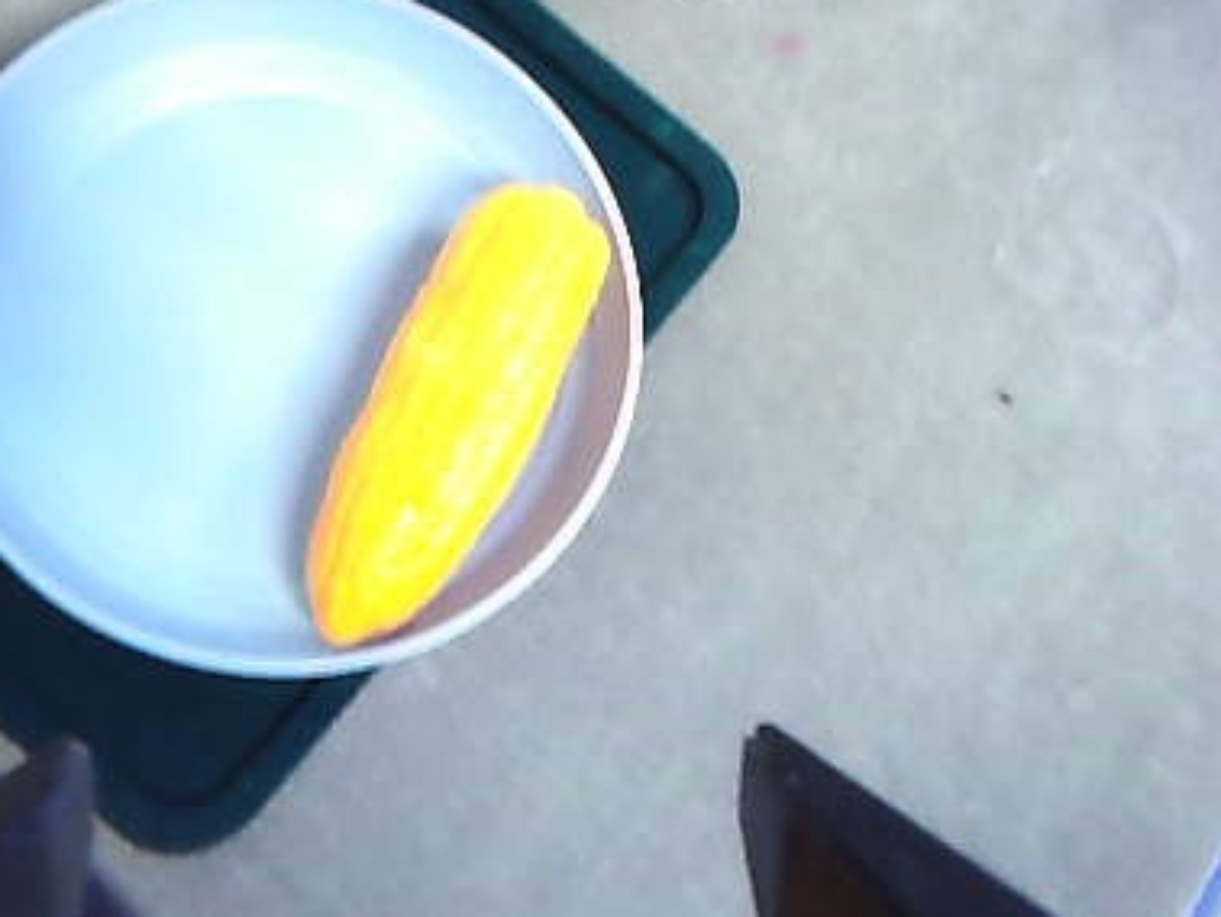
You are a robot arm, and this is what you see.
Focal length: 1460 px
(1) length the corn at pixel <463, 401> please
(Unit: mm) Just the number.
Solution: 142
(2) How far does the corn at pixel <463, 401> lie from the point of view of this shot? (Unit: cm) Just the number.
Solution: 39.4
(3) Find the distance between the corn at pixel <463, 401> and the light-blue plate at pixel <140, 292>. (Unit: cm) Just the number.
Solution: 10.5
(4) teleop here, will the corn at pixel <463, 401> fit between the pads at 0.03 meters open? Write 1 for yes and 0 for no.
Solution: 0
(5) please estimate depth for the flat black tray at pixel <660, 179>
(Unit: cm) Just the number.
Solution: 46.5
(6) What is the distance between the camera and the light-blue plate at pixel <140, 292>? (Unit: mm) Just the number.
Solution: 428
